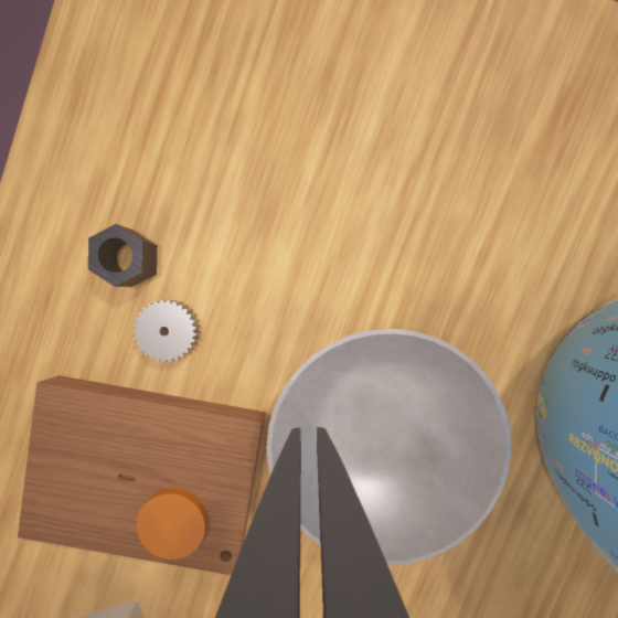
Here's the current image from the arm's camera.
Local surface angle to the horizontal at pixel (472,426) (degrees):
56 degrees
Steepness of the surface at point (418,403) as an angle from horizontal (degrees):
9 degrees
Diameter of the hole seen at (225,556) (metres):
0.009 m
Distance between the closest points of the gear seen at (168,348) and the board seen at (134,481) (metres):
0.029 m
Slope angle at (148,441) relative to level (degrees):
0 degrees
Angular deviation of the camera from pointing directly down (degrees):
3 degrees
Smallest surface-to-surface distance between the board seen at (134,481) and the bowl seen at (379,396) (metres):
0.019 m
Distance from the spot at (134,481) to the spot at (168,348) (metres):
0.102 m
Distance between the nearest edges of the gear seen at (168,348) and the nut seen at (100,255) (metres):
0.020 m
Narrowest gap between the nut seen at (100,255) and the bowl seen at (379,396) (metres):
0.129 m
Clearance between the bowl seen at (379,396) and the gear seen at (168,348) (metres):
0.081 m
